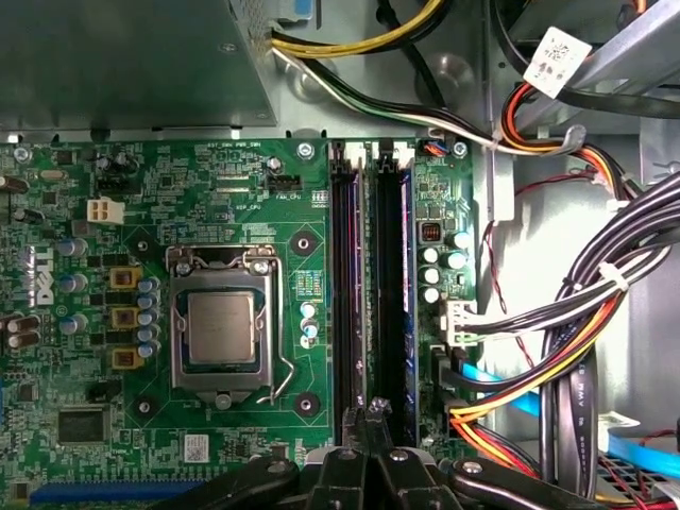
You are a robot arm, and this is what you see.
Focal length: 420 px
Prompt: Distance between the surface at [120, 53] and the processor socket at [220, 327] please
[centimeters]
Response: 11.3 cm

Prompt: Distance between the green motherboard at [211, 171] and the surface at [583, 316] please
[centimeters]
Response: 16.6 cm

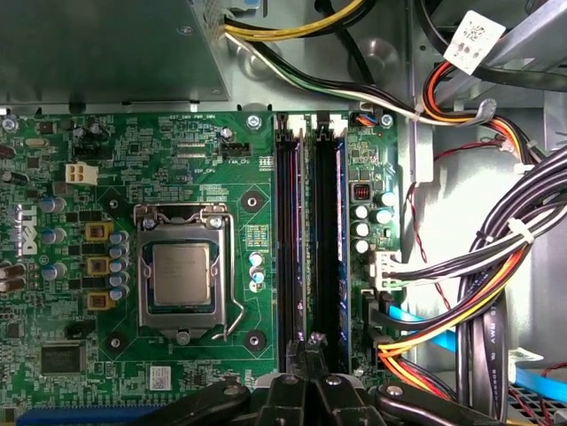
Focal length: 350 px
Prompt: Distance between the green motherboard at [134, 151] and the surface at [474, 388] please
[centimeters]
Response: 19.6 cm

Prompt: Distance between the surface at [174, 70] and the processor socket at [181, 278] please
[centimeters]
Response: 10.2 cm

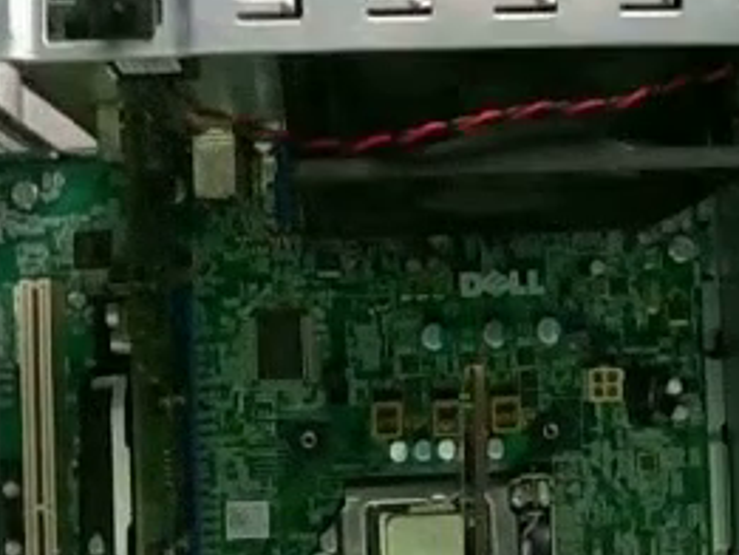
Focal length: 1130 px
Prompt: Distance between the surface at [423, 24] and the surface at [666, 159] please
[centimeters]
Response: 5.2 cm

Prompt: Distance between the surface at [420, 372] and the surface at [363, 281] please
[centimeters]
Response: 3.3 cm

